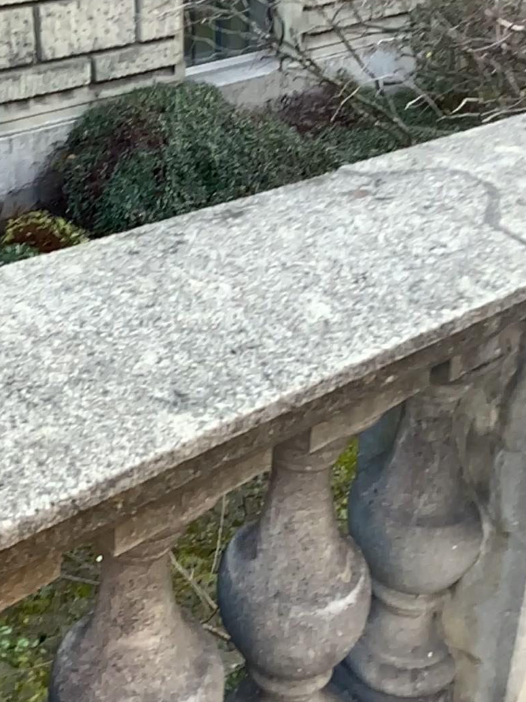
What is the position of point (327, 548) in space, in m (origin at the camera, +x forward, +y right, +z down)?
(1.37, 0.08, 0.24)

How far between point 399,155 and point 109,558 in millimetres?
629

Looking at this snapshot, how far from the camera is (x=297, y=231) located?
115cm

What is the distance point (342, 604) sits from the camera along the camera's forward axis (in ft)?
4.55

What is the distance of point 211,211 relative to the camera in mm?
1181

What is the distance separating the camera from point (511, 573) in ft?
5.17

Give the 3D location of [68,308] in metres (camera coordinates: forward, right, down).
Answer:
(0.96, -0.17, -0.04)

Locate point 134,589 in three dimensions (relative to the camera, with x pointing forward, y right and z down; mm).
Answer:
(1193, -140, 256)

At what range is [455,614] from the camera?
1.67 m

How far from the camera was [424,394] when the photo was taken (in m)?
1.45

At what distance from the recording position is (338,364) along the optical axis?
3.16ft

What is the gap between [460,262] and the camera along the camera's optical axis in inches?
44.7

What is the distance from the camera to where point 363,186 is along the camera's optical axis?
1275 millimetres

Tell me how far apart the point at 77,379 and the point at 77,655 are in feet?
1.56
